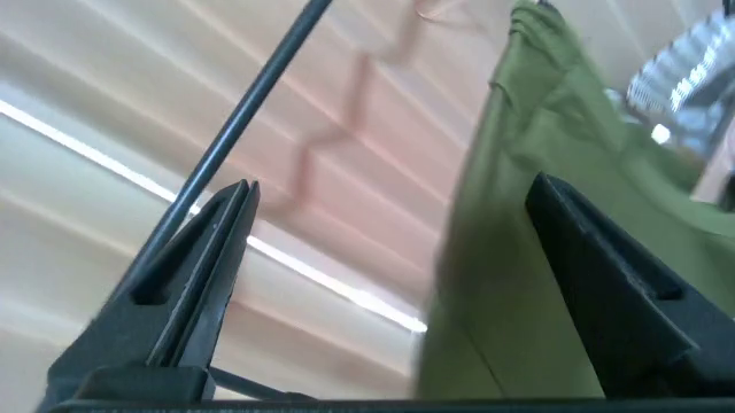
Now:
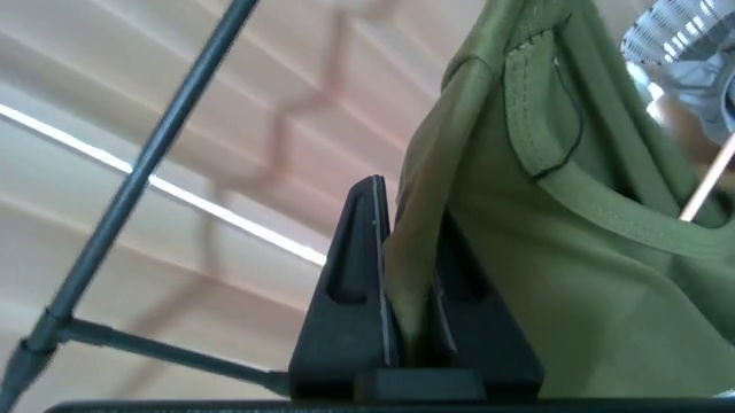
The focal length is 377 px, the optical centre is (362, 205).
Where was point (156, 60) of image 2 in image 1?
[198, 97]
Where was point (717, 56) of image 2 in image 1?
[718, 105]
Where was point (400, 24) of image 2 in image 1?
[418, 68]
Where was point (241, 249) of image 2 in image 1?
[263, 273]
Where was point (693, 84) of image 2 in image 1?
[696, 129]
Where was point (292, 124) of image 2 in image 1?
[316, 157]
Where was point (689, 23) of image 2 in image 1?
[692, 71]
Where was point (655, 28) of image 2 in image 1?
[660, 74]
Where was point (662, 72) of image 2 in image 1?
[668, 119]
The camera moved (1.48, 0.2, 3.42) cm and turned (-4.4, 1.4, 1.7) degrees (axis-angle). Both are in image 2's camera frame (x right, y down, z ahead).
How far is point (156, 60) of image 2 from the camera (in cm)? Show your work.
Match in image 1: (198, 97)
Lens distortion: small
With the camera's turn undone = (198, 97) rotated by (4.4, -1.4, -1.7) degrees = (179, 69)
Disparity in x = 179 - 156 = 23 px
Pixels from centre = 179 - 362 = -183 px
Depth = (focal length * move right - pixels from centre * move ahead) / disparity = (377 * 1.48 - (-183) * 3.42) / 23 = (557.96 - (-625.86)) / 23 = 1183.82 / 23 = 51.5 cm
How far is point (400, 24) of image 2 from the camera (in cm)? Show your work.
Match in image 1: (418, 68)
Lens distortion: small
With the camera's turn undone = (418, 68) rotated by (4.4, -1.4, -1.7) degrees = (406, 33)
Disparity in y = 33 - 24 = 9 px, too small to triangulate
Depth by eye ~ 70.1 cm
